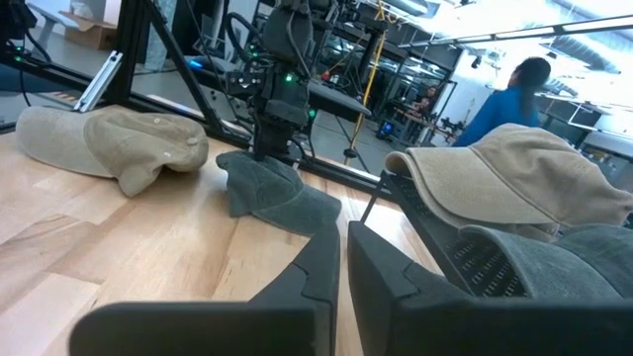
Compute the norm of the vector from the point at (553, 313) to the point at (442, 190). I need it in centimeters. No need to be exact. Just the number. 33
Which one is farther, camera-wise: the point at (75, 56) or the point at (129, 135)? point at (75, 56)
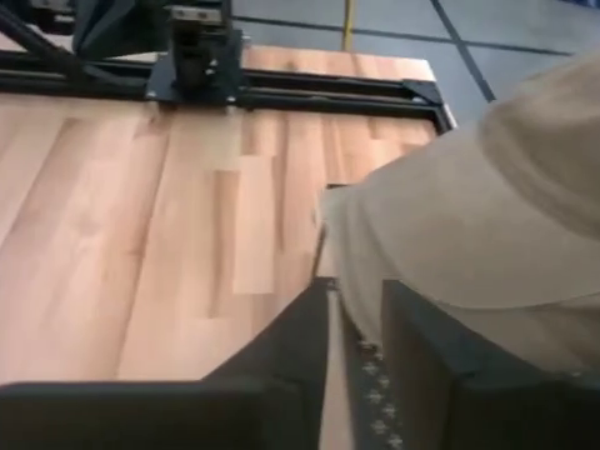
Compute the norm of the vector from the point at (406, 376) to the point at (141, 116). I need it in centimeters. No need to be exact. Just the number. 57
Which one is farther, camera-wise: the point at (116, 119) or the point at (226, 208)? point at (116, 119)
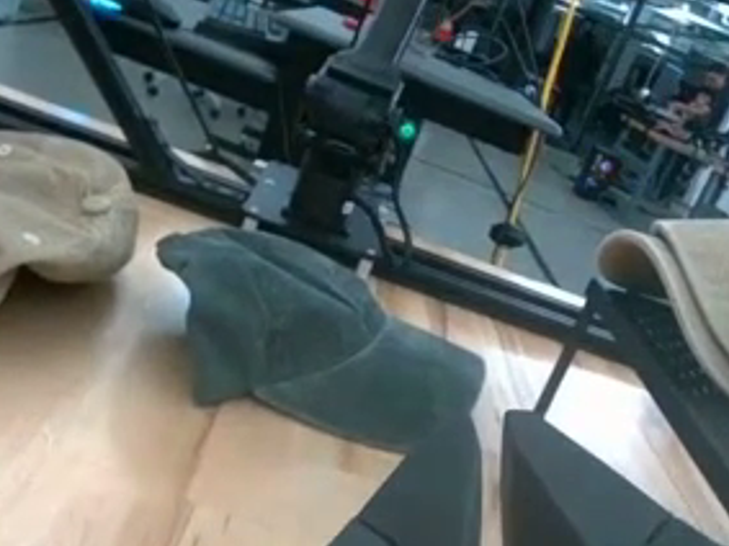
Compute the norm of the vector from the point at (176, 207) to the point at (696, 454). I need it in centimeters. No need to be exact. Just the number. 54
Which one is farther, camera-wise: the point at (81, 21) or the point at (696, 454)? point at (81, 21)
